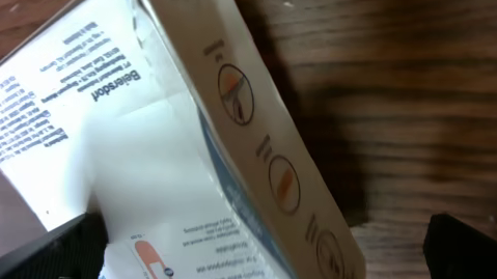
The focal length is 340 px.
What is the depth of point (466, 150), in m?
0.103
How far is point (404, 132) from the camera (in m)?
0.105
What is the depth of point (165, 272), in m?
0.092
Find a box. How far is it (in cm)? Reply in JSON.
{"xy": [126, 117], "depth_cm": 7.8}
